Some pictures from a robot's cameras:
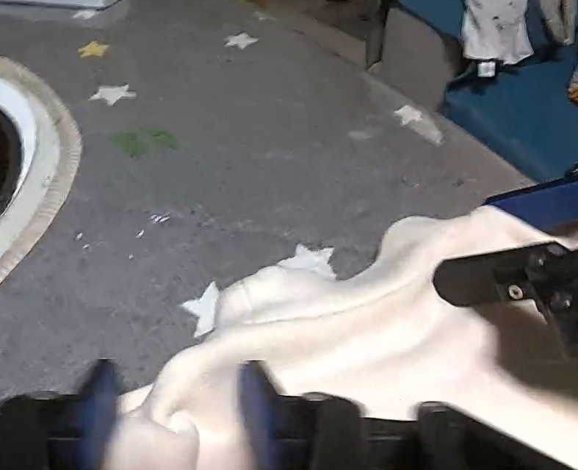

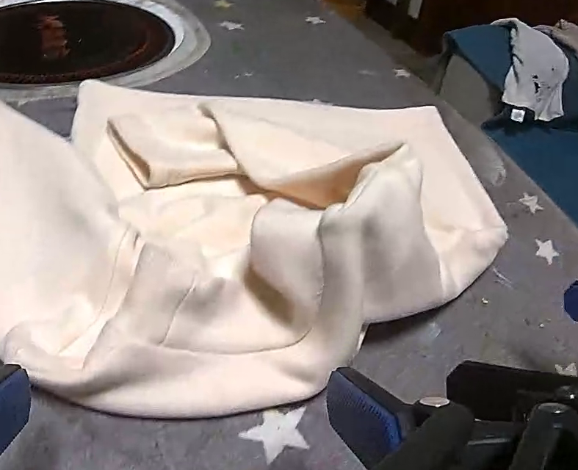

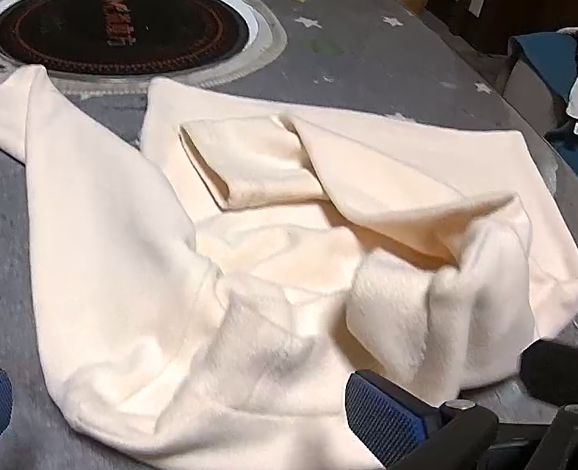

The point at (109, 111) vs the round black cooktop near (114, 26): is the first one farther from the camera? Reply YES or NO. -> NO
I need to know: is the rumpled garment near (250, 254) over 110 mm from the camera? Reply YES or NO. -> YES
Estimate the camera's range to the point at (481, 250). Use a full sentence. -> The z-distance from the camera to the point at (481, 250) is 184 mm.
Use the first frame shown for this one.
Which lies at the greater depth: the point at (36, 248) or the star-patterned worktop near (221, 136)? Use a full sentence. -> Checking the point at (36, 248) against the star-patterned worktop near (221, 136), the farther from the camera turns out to be the star-patterned worktop near (221, 136).
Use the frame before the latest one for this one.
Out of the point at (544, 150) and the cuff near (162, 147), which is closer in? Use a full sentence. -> In the depth comparison of the point at (544, 150) and the cuff near (162, 147), the closer one is the cuff near (162, 147).
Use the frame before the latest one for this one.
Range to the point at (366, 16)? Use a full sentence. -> Measured from the camera, the point at (366, 16) is 2795 mm away.
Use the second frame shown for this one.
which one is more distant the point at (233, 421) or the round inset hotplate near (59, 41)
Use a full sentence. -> Out of the point at (233, 421) and the round inset hotplate near (59, 41), the one further from the camera is the round inset hotplate near (59, 41).
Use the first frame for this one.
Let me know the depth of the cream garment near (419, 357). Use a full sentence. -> The distance between the lens and the cream garment near (419, 357) is 167 mm.
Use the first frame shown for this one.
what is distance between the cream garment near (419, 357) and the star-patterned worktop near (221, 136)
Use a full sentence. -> The 3D distance between the cream garment near (419, 357) and the star-patterned worktop near (221, 136) comes to 168 mm.
